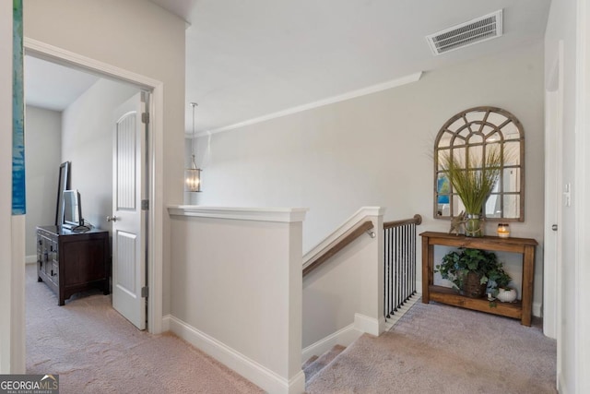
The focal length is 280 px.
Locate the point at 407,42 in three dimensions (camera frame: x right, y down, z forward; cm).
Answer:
(105, -145, 265)

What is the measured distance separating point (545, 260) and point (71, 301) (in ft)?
14.7

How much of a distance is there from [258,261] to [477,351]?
5.60 ft

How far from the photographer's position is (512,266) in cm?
277

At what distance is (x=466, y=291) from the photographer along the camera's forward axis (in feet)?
8.98

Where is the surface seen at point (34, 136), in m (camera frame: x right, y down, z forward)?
(-4.22, -0.99, 4.57)

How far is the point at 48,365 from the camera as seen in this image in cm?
182

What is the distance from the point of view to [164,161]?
7.43 feet

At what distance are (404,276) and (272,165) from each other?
2875mm

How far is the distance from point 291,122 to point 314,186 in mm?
1171

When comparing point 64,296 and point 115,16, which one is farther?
point 64,296

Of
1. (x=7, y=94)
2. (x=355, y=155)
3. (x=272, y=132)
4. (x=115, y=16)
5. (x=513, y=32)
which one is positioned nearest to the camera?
(x=7, y=94)

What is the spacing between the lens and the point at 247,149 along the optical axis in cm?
539

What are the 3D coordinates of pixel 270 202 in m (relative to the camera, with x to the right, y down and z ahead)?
(-0.43, 0.10, 4.97)

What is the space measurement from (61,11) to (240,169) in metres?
3.82

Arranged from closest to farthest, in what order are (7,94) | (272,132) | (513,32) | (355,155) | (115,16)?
(7,94), (115,16), (513,32), (355,155), (272,132)

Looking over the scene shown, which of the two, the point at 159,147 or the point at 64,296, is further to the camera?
the point at 64,296

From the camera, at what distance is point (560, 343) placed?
62.2 inches

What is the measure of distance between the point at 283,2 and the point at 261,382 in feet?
8.45

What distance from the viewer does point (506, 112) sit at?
2762 millimetres

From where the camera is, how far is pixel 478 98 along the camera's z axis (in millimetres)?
2930

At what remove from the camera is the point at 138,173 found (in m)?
2.32
